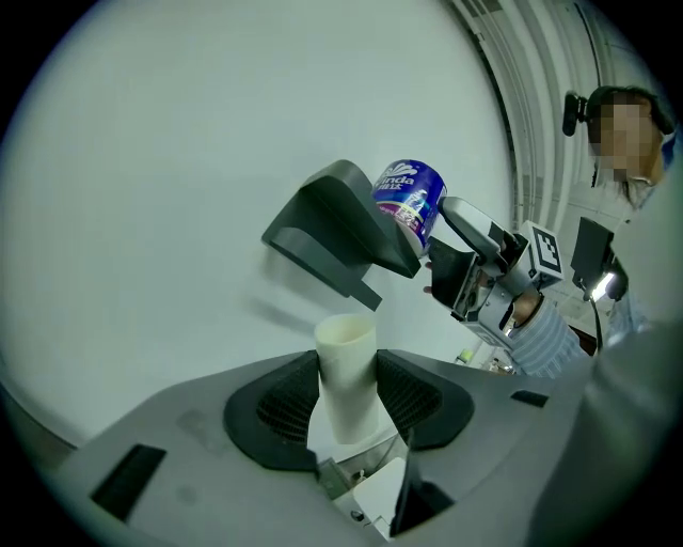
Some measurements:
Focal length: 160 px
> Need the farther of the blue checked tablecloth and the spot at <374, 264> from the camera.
I don't see any blue checked tablecloth in this image.
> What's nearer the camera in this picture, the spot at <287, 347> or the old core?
the old core
